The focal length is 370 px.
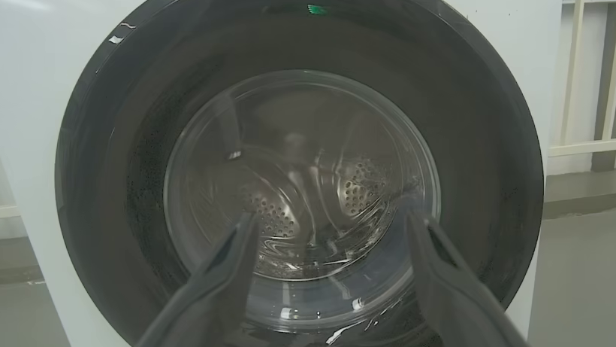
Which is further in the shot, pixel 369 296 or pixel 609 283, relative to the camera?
pixel 609 283

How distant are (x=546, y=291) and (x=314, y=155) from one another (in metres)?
0.896

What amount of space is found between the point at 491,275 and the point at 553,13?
11.85 inches

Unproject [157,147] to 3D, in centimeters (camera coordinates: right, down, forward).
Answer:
(-15.6, -2.6, 39.2)

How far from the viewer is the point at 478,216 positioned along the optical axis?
403 mm

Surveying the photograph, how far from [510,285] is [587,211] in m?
1.325

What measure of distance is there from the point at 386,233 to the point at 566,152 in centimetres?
139.5

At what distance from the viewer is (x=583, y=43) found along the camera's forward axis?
4.839 feet

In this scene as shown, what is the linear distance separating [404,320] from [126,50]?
0.419m

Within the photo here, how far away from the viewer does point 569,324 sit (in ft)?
2.705

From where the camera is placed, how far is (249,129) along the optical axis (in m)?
0.420

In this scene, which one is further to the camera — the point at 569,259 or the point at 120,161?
the point at 569,259

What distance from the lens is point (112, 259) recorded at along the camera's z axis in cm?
39.7

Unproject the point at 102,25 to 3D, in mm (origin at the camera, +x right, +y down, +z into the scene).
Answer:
(-199, -143, 370)

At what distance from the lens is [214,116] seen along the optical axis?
0.402 meters

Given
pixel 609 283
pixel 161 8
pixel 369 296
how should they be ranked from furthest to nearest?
pixel 609 283 → pixel 369 296 → pixel 161 8

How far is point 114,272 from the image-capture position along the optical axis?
399 mm

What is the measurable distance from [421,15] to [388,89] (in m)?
0.076

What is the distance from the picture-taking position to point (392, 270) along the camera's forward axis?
466 mm

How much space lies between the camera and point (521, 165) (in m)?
0.368

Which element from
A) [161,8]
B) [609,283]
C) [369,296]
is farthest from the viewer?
[609,283]

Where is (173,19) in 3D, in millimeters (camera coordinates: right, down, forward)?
(-117, -135, 333)
